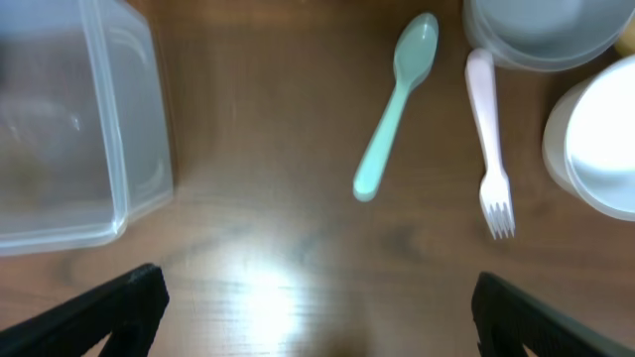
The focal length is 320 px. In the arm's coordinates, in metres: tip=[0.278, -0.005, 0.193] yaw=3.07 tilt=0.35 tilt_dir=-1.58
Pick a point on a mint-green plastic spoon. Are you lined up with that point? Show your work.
Mint-green plastic spoon: at (415, 50)
Going straight down, the gripper lands at: (320, 198)
Gap right in the picture ~ 0.079 m
Gap up in the picture ~ 0.130 m
Picture right, in the arm's axes = (cos(yaw), sin(yaw)) = (cos(3.07), sin(3.07)) = (-0.997, 0.072)
Picture up, in the arm's axes = (-sin(yaw), cos(yaw)) = (-0.072, -0.997)
Move = gap right * picture right + gap up * picture up = 0.079 * (-0.997, 0.072) + 0.130 * (-0.072, -0.997) = (-0.088, -0.124) m
Goal = tip + move = (0.278, -0.005) + (-0.088, -0.124) = (0.190, -0.129) m
Length of the move = sqrt((-0.088)**2 + (-0.124)**2) = 0.152 m
Lined up (within 0.02 m)? 0.152 >= 0.02, so no
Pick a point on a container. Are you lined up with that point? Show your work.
Container: at (86, 172)
Going straight down, the gripper lands at: (320, 198)
Gap right in the picture ~ -0.222 m
Gap up in the picture ~ 0.022 m
Picture right, in the arm's axes = (cos(yaw), sin(yaw)) = (cos(3.07), sin(3.07)) = (-0.997, 0.072)
Picture up, in the arm's axes = (-sin(yaw), cos(yaw)) = (-0.072, -0.997)
Move = gap right * picture right + gap up * picture up = -0.222 * (-0.997, 0.072) + 0.022 * (-0.072, -0.997) = (0.220, -0.038) m
Goal = tip + move = (0.278, -0.005) + (0.220, -0.038) = (0.498, -0.043) m
Length of the move = sqrt(0.220**2 + (-0.038)**2) = 0.223 m
Lined up (within 0.02 m)? 0.223 >= 0.02, so no
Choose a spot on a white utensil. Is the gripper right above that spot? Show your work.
White utensil: at (479, 69)
Going straight down, the gripper lands at: (320, 198)
Gap right in the picture ~ 0.134 m
Gap up in the picture ~ 0.115 m
Picture right, in the arm's axes = (cos(yaw), sin(yaw)) = (cos(3.07), sin(3.07)) = (-0.997, 0.072)
Picture up, in the arm's axes = (-sin(yaw), cos(yaw)) = (-0.072, -0.997)
Move = gap right * picture right + gap up * picture up = 0.134 * (-0.997, 0.072) + 0.115 * (-0.072, -0.997) = (-0.142, -0.105) m
Goal = tip + move = (0.278, -0.005) + (-0.142, -0.105) = (0.136, -0.110) m
Length of the move = sqrt((-0.142)**2 + (-0.105)**2) = 0.177 m
Lined up (within 0.02 m)? 0.177 >= 0.02, so no
